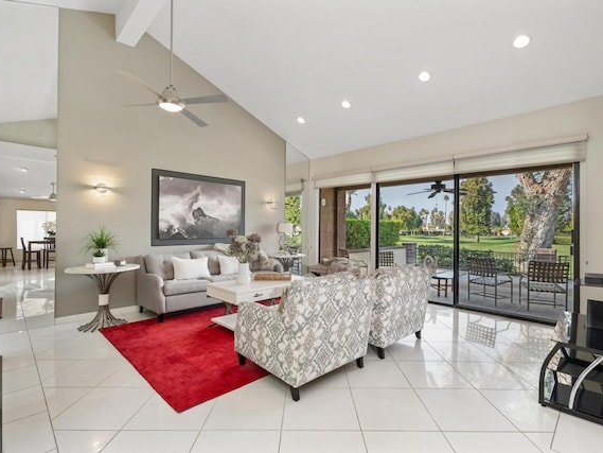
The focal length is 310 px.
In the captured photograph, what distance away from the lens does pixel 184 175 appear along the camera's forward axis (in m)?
5.63

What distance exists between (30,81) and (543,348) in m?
7.15

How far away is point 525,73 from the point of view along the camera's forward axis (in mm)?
3777

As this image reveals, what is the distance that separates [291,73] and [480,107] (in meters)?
2.90

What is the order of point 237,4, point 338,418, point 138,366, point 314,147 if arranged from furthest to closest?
point 314,147 > point 237,4 > point 138,366 > point 338,418

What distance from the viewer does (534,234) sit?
4496mm

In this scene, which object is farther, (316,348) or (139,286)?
(139,286)

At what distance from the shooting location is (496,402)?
94.1 inches

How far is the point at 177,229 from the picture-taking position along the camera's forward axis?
18.2 ft

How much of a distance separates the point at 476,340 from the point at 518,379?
973 millimetres

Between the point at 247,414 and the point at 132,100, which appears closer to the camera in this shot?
the point at 247,414

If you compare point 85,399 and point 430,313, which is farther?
point 430,313

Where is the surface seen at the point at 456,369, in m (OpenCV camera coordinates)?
(1.48, 1.36, 2.95)

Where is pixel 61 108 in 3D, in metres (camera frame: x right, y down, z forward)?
(-3.29, -1.62, 4.37)

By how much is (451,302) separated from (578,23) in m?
4.04

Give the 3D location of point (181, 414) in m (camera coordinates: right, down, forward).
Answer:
(-0.86, 1.35, 2.27)

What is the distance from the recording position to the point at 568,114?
4.02 metres

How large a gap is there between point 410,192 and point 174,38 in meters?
4.83

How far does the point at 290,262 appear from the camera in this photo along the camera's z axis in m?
6.99

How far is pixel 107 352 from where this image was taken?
3363mm

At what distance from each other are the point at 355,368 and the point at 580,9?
4106 mm

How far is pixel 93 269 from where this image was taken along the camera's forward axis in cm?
401

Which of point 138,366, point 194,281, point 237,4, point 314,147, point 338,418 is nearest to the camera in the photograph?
point 338,418
